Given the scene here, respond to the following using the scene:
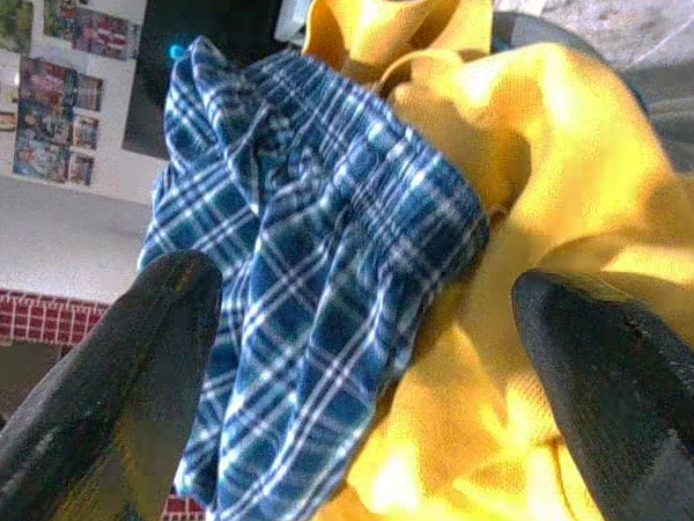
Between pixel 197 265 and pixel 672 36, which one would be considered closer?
pixel 197 265

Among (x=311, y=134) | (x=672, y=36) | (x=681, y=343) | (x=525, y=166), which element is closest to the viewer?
(x=681, y=343)

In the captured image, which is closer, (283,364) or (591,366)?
(591,366)

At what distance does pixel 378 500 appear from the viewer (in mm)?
123

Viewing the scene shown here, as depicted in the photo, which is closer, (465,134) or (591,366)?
(591,366)

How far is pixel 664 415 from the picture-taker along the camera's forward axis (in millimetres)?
62

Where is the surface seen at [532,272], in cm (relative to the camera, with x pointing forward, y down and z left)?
(9.7, 0.3, -3.8)

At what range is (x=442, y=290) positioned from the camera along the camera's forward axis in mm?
126

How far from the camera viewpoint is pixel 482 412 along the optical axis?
10.8 centimetres

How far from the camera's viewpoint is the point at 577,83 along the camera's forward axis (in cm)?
11.5

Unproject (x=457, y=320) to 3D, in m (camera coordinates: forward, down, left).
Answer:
(0.120, 0.015, -0.028)

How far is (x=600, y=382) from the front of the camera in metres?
0.08

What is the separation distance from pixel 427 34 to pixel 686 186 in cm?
13.4

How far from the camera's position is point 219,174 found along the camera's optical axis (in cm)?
17.7

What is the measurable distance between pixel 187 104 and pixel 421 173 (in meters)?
0.12

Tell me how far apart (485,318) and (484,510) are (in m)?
0.04

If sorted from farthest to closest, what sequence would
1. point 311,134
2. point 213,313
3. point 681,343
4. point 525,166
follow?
1. point 311,134
2. point 525,166
3. point 213,313
4. point 681,343

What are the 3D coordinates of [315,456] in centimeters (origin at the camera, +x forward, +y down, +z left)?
(13.0, 5.4, 0.9)

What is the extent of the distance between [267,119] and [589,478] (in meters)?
0.15

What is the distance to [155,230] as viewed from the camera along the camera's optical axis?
178mm

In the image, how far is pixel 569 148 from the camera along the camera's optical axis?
0.365 feet

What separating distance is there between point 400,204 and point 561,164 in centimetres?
4.2

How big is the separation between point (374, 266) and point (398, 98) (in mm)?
68
